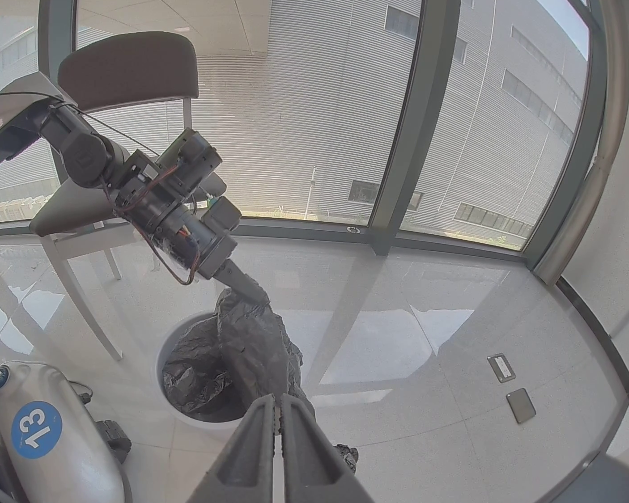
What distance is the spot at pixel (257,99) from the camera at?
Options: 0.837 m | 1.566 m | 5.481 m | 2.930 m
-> 0.837 m
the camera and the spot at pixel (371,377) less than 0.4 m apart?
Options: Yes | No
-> No
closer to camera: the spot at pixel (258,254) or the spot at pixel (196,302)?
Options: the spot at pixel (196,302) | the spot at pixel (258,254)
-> the spot at pixel (196,302)
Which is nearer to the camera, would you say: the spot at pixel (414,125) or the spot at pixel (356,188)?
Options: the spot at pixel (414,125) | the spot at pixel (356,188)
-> the spot at pixel (414,125)
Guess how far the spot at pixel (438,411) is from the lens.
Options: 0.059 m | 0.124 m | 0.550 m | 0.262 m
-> 0.550 m
